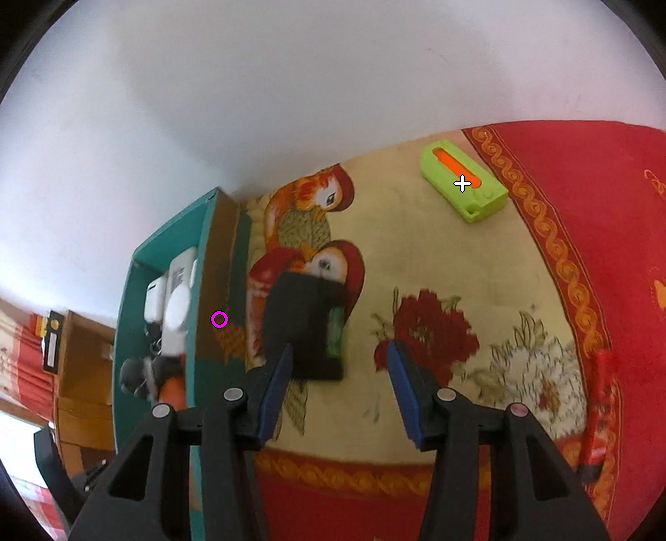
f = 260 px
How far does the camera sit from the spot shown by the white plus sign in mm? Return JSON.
{"result_mm": 165}

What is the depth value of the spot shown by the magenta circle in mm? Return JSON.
{"result_mm": 174}

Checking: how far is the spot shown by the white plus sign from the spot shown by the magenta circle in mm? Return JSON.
{"result_mm": 208}

